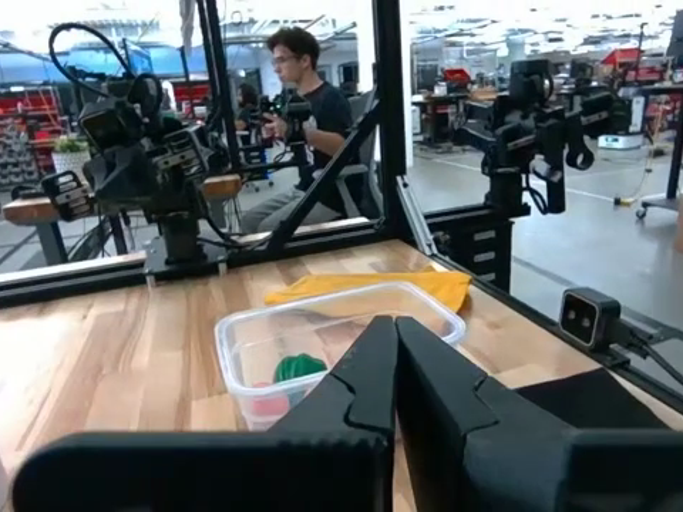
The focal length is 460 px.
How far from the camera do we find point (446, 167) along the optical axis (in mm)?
5205

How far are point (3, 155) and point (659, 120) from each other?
21.413ft

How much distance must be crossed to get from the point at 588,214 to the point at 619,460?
4365 millimetres

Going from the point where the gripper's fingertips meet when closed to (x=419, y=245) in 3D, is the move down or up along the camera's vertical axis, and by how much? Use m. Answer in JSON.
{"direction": "up", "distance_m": 0.037}

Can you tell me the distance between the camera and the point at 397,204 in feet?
2.630

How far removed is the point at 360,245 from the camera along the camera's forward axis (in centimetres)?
80.6

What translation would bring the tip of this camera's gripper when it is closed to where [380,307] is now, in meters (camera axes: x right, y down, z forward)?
(0.022, 0.028, 0.315)

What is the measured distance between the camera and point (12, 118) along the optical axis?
4.464m

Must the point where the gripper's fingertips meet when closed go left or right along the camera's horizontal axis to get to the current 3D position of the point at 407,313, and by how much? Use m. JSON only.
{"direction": "right", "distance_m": 0.046}

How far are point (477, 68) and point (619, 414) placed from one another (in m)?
5.440

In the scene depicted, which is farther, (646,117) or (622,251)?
(646,117)

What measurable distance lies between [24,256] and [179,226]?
379.5 cm

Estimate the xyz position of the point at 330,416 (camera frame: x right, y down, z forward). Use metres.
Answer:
(-0.001, 0.021, 0.060)

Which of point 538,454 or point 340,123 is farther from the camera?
point 340,123

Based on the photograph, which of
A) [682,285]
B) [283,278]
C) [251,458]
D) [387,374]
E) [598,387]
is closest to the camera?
[251,458]

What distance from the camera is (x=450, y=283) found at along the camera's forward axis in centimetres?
56.6

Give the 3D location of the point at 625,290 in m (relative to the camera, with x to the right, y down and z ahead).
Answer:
(1.561, 0.192, 2.459)

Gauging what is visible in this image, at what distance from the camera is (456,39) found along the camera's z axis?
16.557ft

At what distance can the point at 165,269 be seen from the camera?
710 mm

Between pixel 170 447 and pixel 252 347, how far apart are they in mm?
373

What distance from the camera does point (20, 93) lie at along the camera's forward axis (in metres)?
4.390

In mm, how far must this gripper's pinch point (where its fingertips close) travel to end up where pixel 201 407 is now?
348

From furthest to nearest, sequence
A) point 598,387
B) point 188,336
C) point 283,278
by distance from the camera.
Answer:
point 283,278, point 188,336, point 598,387

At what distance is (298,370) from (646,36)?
5780 millimetres

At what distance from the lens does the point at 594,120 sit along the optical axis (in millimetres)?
726

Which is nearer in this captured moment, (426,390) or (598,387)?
(426,390)

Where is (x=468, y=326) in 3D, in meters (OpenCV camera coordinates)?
(0.141, 0.078, 0.502)
